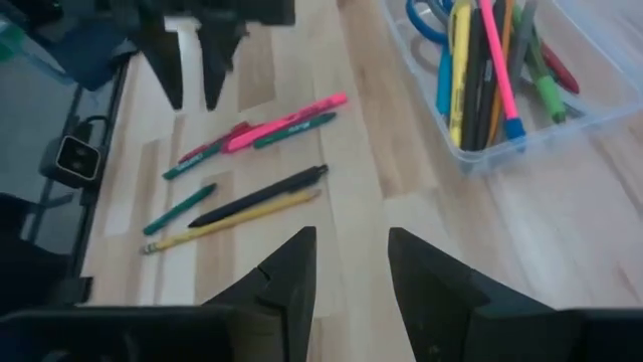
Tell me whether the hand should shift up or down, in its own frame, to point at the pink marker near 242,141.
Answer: down
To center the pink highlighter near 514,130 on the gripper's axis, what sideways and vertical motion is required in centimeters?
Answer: 12.6 centimetres right, then 1.0 centimetres up
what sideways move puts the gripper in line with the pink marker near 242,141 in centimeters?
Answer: 9.3 centimetres left
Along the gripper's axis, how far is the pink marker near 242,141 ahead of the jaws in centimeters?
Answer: 23.3 centimetres
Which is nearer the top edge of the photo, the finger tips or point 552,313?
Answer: the finger tips
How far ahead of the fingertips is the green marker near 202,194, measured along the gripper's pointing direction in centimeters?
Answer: 20.5 centimetres
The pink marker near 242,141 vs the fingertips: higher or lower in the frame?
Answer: higher
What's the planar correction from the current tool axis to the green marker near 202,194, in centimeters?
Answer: 13.1 centimetres left, then 6.8 centimetres down
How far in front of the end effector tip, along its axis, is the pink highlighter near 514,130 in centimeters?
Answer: 13.5 centimetres
